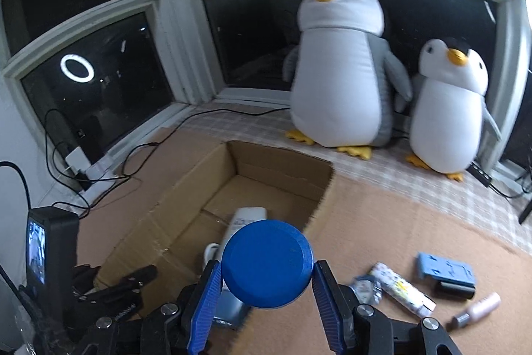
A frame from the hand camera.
Operator: To place the blue case at pixel (441, 269) at the box at pixel (239, 174), which direction across the image would it travel, left or right?
Options: left | right
Robot: left
Operator: Is the width of the blue round lid small enough for fingers that open to 0.1 m?
Options: Yes | No
Robot: Yes
Operator: in the image, relative to the blue case at pixel (441, 269), is the blue round lid left or right?
Options: left | right
Robot: left
Operator: Compared to the box at pixel (239, 174), which way vertically is the blue case at pixel (441, 269) in the image, down or up?
Options: down | up
Robot: down
Operator: Would you say the blue round lid is closer to the viewer than the blue case at pixel (441, 269), or farther from the viewer?
Options: farther | closer
Robot: closer
Operator: In the image, does the box at pixel (239, 174) appear up or down from the blue round lid?
Options: down | up
Robot: up
